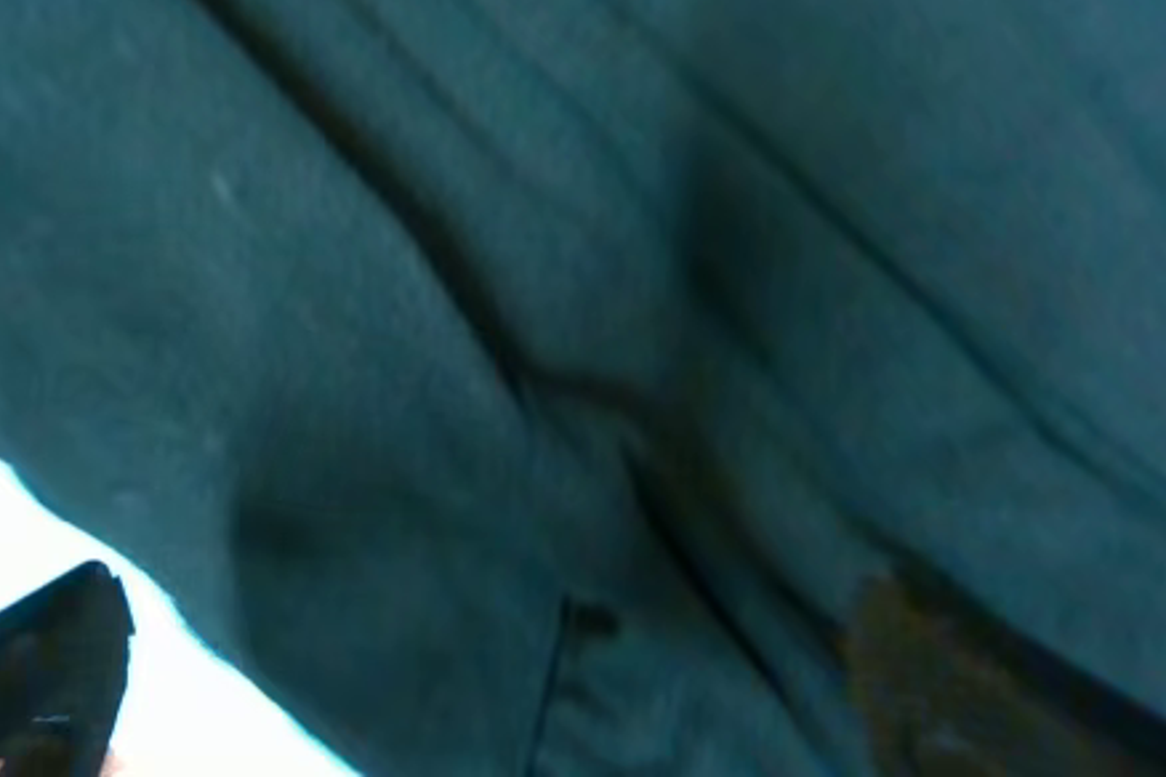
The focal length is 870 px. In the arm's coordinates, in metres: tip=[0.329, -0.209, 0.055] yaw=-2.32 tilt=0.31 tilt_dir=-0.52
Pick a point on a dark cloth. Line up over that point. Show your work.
Dark cloth: at (568, 230)
Where the gripper would land: (507, 475)
Gap right in the picture ~ 0.009 m
Gap up in the picture ~ 0.039 m
Picture right, in the arm's axes = (cos(yaw), sin(yaw)) = (cos(-2.32), sin(-2.32)) = (-0.681, -0.732)
Picture up, in the arm's axes = (-sin(yaw), cos(yaw)) = (0.732, -0.681)
Move = gap right * picture right + gap up * picture up = 0.009 * (-0.681, -0.732) + 0.039 * (0.732, -0.681) = (0.022, -0.033) m
New position = tip + move = (0.329, -0.209) + (0.022, -0.033) = (0.351, -0.242) m
Length of the move = sqrt(0.022**2 + (-0.033)**2) = 0.040 m
Lined up already (within 0.02 m)? 0.040 >= 0.02, so no
